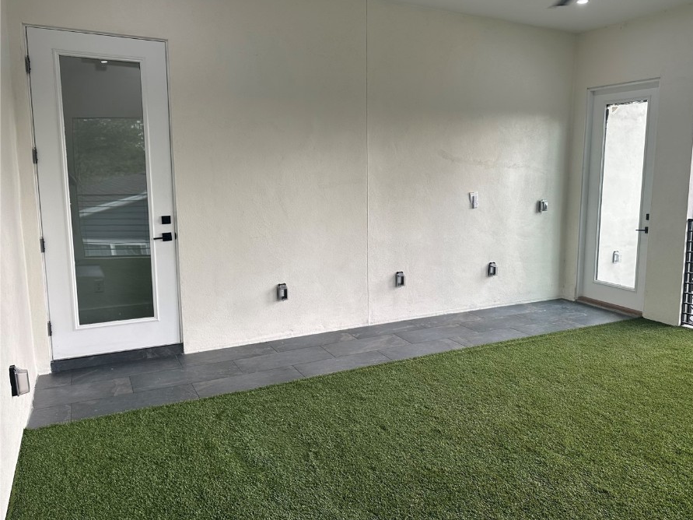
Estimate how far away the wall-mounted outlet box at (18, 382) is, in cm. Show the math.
Edge pixels: (15, 365), (18, 396)
Physical span ≈ 16.5 cm
Span in pixels = sqrt((18 - 15)^2 + (396 - 365)^2) = 31 px
Focal length ≈ 550 px
Depth = focal length * physical span / span in pixels = 550 * 16.5 / 31 = 292.7 cm
